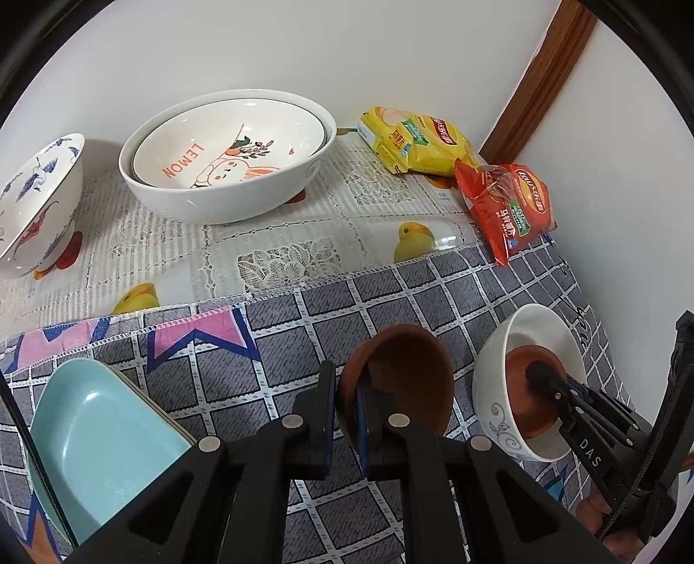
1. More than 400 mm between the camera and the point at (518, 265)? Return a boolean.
False
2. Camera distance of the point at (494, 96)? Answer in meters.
About 0.342 m
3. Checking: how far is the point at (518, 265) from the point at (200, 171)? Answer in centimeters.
About 38.1 cm
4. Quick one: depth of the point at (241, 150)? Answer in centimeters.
About 24.2 cm
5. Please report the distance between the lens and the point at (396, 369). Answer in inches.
About 5.7 in
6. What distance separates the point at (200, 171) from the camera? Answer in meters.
About 0.218 m
